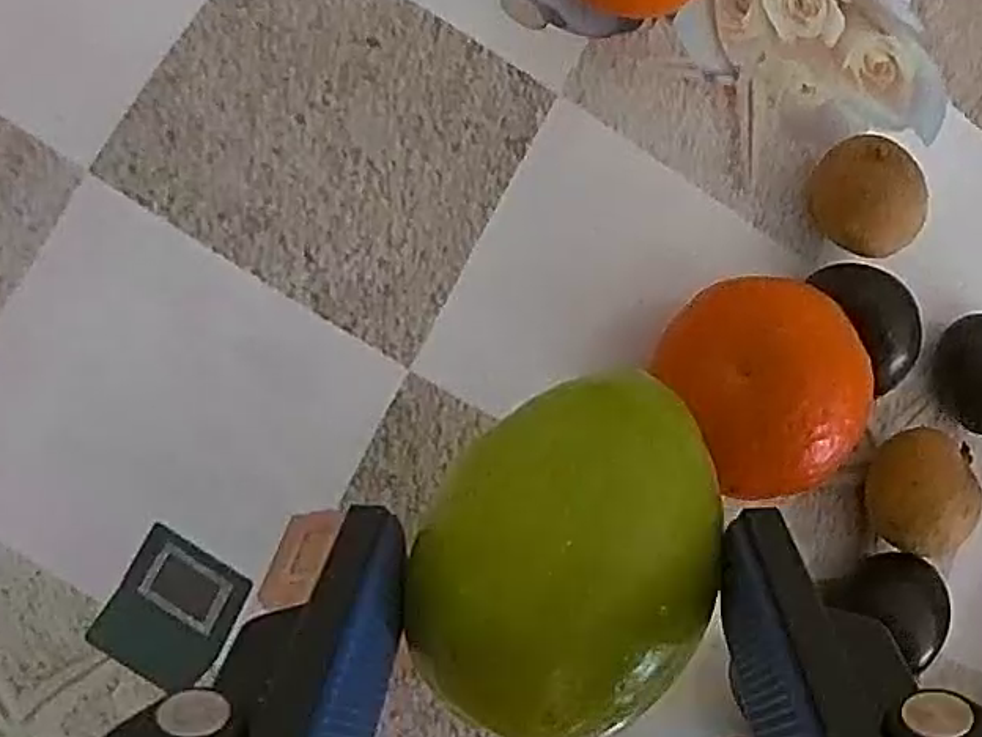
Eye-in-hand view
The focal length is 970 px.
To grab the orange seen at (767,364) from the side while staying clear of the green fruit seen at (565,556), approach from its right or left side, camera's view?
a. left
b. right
b. right
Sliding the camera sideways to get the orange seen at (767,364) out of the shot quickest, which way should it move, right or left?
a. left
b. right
a. left
